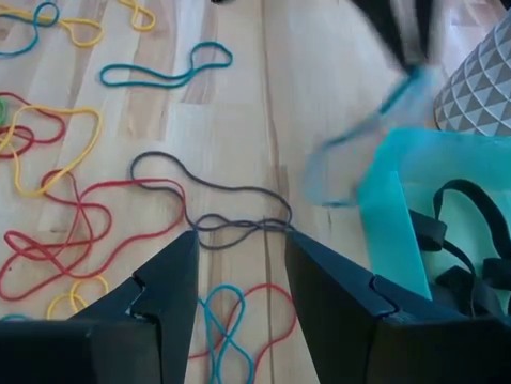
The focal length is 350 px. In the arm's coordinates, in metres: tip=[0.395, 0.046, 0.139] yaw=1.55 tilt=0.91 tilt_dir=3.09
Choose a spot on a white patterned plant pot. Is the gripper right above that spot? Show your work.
White patterned plant pot: at (498, 100)
Going straight down, the gripper lands at: (223, 333)
Gap right in the image: about 0.227 m
Gap up in the image: about 0.174 m
Image right, in the arm's axes = (cos(yaw), sin(yaw)) = (cos(1.55), sin(1.55)) = (0.021, 1.000)
Image up, in the arm's axes = (-sin(yaw), cos(yaw)) = (-1.000, 0.021)
Move = gap right * image right + gap up * image up = 0.227 * (0.021, 1.000) + 0.174 * (-1.000, 0.021) = (-0.169, 0.231) m
New position = tip + move = (0.395, 0.046) + (-0.169, 0.231) = (0.226, 0.277) m
Distance to move = sqrt((-0.169)^2 + 0.231^2) = 0.286 m
Lined up (within 0.02 m)? 0.286 >= 0.02, so no
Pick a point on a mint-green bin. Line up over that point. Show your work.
Mint-green bin: at (424, 156)
Going straight down, the gripper lands at: (223, 333)
Gap right in the image: about 0.163 m
Gap up in the image: about 0.130 m
Image right, in the arm's axes = (cos(yaw), sin(yaw)) = (cos(1.55), sin(1.55)) = (0.021, 1.000)
Image up, in the arm's axes = (-sin(yaw), cos(yaw)) = (-1.000, 0.021)
Move = gap right * image right + gap up * image up = 0.163 * (0.021, 1.000) + 0.130 * (-1.000, 0.021) = (-0.127, 0.166) m
New position = tip + move = (0.395, 0.046) + (-0.127, 0.166) = (0.268, 0.212) m
Distance to move = sqrt((-0.127)^2 + 0.166^2) = 0.209 m
Lined up already (within 0.02 m)? 0.209 >= 0.02, so no
